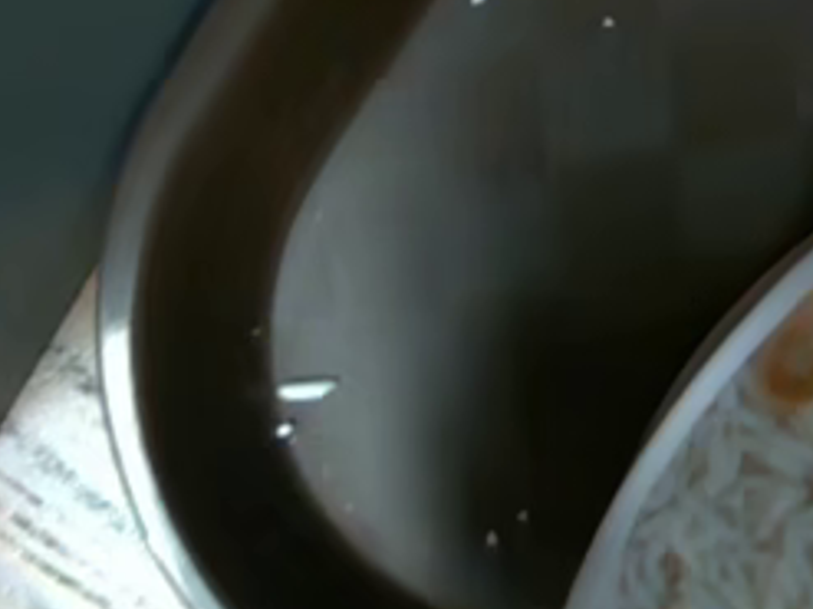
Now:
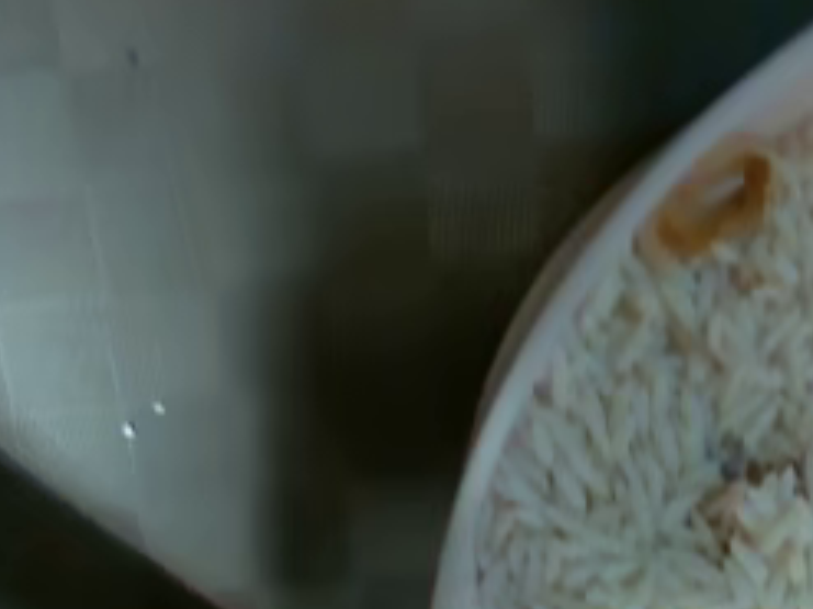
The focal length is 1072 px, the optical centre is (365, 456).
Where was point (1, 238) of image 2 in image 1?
[370, 354]
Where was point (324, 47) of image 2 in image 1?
[699, 146]
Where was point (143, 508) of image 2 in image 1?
out of view
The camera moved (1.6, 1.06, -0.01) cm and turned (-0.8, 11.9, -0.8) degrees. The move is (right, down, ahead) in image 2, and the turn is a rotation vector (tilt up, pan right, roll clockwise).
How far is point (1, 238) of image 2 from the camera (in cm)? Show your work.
In image 1: (370, 354)
Lens distortion: small
Without the rotation = (370, 354) rotated by (0.8, -11.9, 0.8) degrees = (146, 335)
Disparity in x = 146 - 1 = 145 px
Pixels from centre = 146 - 365 = -219 px
Depth = (focal length · move right - pixels from centre · move ahead) / disparity = (1072 · 1.6 - (-219) · (-0.01)) / 145 = (1715.2 - 2.19) / 145 = 1713.01 / 145 = 11.8 cm
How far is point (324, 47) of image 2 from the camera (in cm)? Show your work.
In image 1: (699, 146)
Lens distortion: small
Without the rotation = (699, 146) rotated by (0.8, -11.9, 0.8) degrees = (471, 146)
Disparity in x = 471 - 324 = 147 px
Pixels from centre = 471 - 365 = 106 px
Depth = (focal length · move right - pixels from centre · move ahead) / disparity = (1072 · 1.6 - 106 · (-0.01)) / 147 = (1715.2 - (-1.06)) / 147 = 1716.26 / 147 = 11.7 cm
